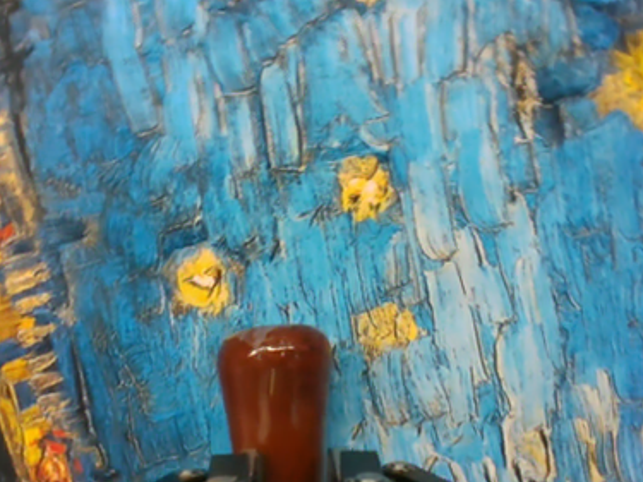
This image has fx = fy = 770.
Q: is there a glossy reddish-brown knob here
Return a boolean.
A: True
